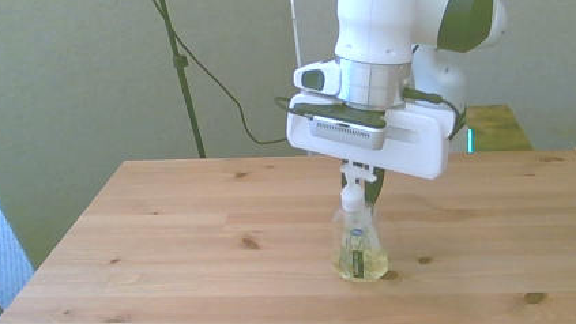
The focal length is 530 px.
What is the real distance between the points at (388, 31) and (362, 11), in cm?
3.3
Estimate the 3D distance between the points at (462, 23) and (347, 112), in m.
0.16
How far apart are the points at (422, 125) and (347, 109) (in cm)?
8.6
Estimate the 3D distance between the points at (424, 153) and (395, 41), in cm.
12.4
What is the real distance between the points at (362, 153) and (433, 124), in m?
0.09
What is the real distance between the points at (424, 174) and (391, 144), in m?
0.05
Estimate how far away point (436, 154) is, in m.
0.59
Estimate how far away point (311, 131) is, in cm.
64.2
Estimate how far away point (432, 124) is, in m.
0.58
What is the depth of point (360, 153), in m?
0.63
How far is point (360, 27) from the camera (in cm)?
54.5
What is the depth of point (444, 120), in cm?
58.5
